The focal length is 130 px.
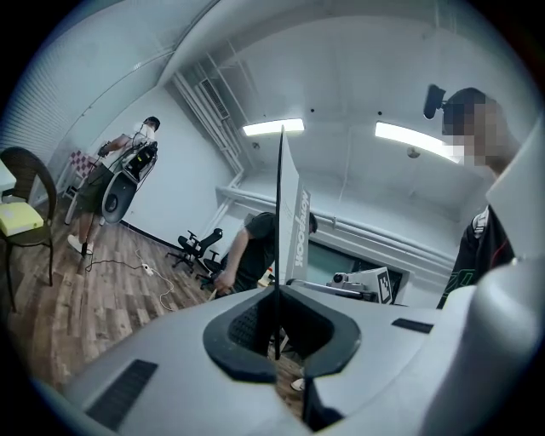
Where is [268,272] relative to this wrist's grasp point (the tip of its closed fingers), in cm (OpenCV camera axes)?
(-8.8, 69.2, 171.0)

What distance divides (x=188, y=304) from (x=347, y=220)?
8.500ft

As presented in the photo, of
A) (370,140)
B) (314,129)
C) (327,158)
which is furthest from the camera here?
(327,158)

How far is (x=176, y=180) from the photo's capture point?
2323mm

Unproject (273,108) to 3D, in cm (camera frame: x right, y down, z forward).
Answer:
(-0.7, -213.1, 196.6)

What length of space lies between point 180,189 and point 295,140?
8.827 feet

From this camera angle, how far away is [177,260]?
87.17 inches

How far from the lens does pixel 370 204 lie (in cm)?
218.5

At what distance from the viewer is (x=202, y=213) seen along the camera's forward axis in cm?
303.6

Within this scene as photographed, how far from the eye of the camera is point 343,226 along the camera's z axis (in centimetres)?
199.6

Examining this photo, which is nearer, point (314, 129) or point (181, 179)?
point (314, 129)

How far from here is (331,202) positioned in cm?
245.8

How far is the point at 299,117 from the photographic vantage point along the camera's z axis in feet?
6.296

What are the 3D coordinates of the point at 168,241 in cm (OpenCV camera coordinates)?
(-241.4, 45.4, 243.7)

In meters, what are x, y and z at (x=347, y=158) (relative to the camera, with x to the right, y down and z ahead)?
(1.287, -1.112, 1.969)

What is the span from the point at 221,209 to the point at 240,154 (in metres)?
1.556

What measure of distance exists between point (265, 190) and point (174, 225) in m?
2.301

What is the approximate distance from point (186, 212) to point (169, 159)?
124.0 centimetres

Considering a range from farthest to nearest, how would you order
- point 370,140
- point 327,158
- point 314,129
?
point 327,158
point 314,129
point 370,140

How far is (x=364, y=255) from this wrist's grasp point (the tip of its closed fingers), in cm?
243.7

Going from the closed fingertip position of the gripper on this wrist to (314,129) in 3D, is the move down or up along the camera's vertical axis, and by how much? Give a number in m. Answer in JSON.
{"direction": "up", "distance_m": 1.728}

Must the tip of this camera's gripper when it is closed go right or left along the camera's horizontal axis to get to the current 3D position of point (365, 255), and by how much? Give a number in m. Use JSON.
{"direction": "right", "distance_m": 1.561}

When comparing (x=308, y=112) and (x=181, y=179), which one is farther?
(x=181, y=179)

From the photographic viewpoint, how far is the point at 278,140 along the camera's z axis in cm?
256.8

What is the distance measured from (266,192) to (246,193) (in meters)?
0.558

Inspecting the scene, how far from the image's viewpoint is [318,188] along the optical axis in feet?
8.785
